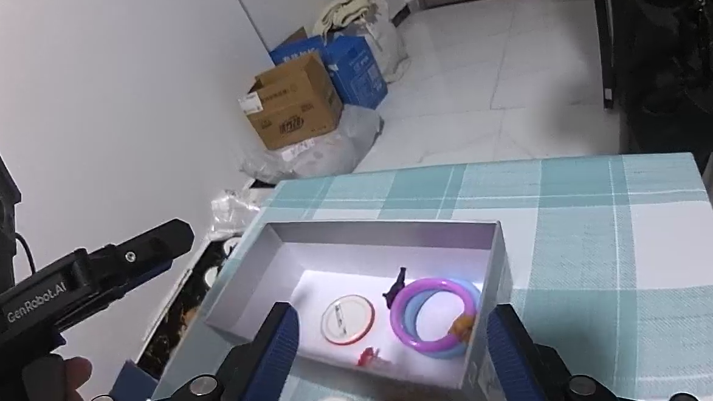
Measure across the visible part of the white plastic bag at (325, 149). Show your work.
Real size ≈ 45.0 cm
Edge pixels: (260, 180), (381, 123)
Size in pixels = √((381 − 260)² + (180 − 123)²) = 134 px
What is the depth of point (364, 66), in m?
1.345
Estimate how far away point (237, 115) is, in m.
1.170
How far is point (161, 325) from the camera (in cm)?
90.9
